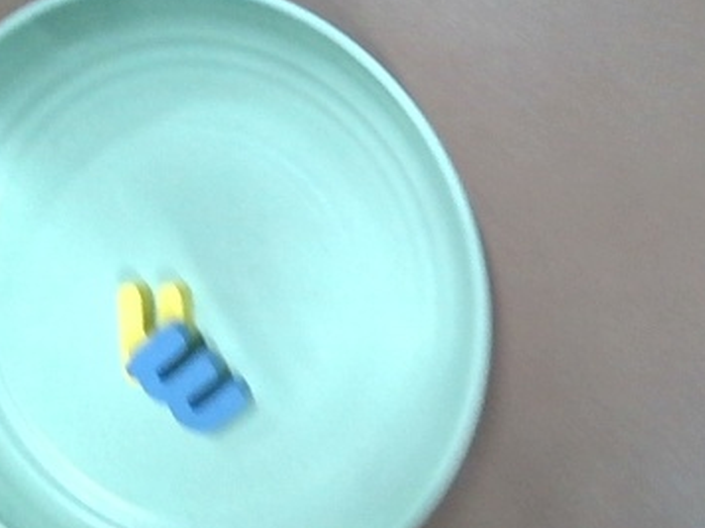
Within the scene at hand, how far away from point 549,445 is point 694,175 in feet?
0.305

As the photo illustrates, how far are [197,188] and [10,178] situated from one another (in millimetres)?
66

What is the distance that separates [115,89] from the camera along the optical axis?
0.831 ft

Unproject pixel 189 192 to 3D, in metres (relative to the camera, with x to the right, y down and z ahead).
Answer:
(-0.054, -0.023, 0.255)

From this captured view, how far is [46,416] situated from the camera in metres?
0.271

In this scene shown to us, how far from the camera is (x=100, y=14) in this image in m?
0.237

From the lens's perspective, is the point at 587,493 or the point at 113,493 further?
the point at 113,493

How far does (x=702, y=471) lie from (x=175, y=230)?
186 mm

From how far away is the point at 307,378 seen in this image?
0.826 feet

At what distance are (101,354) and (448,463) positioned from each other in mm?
127

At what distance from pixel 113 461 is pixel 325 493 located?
0.258 ft

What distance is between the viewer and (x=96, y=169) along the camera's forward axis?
0.854 feet

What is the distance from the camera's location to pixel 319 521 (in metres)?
0.248

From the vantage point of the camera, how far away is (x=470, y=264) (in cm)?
21.7

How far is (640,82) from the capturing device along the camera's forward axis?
228mm

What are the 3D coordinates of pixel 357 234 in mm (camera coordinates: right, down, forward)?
(1, -9, 244)

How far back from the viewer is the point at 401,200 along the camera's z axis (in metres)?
0.236

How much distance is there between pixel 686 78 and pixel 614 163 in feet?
0.098

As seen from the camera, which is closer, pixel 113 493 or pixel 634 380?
pixel 634 380

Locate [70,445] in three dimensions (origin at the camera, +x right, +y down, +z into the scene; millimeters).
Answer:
(-102, 66, 270)

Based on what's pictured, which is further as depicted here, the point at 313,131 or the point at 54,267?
the point at 54,267
